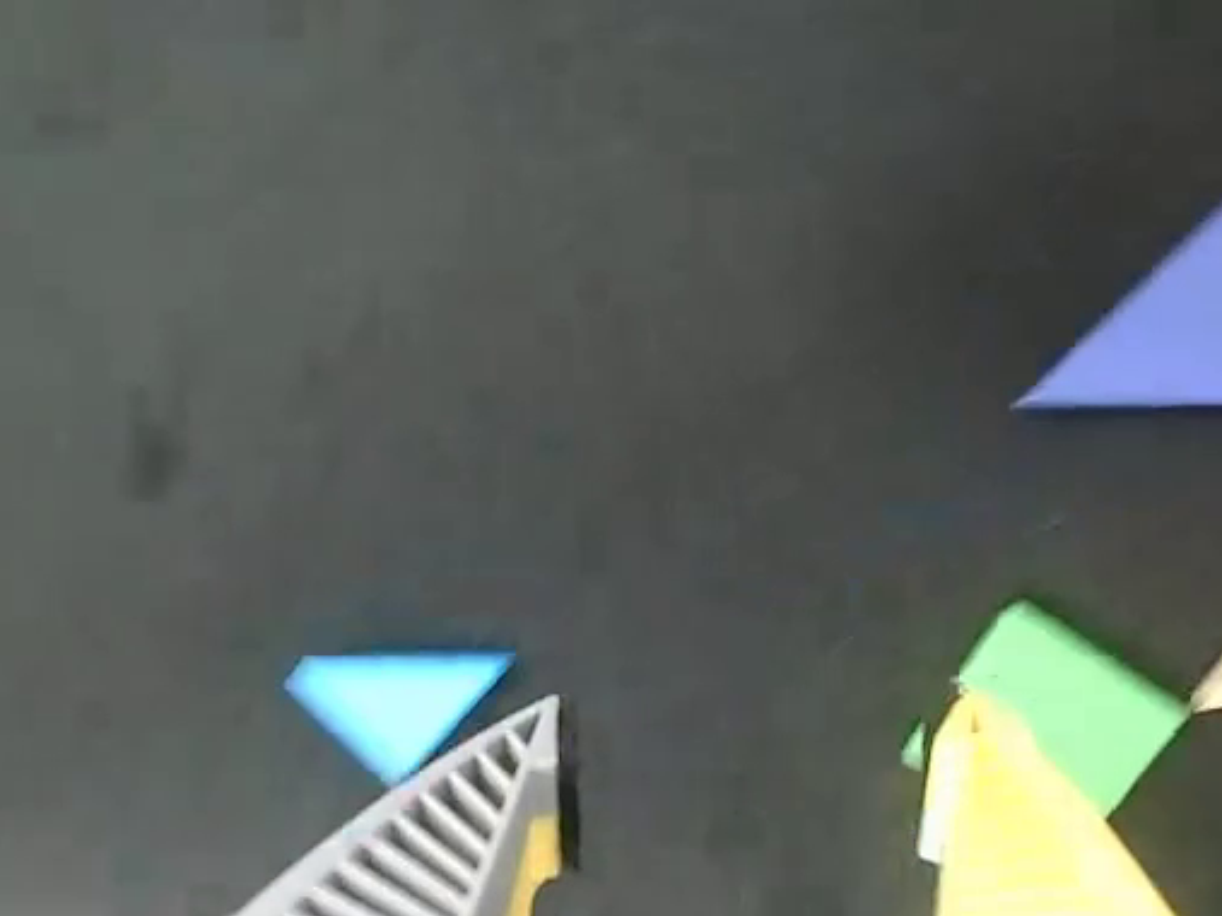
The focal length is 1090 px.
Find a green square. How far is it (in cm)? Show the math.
Location: (1066, 695)
Endpoints: (987, 632), (1151, 763)
Size in the image = sqrt((1151 - 987)**2 + (763 - 632)**2) = 210 px
True size ~ 3.7 cm
Depth = focal length * true size / size in the image = 1090 * 3.7 / 210 = 19.2 cm
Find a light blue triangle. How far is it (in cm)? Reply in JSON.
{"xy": [398, 700], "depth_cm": 23.1}
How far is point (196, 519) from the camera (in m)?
0.243
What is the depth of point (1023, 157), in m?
0.199
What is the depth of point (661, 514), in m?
0.221
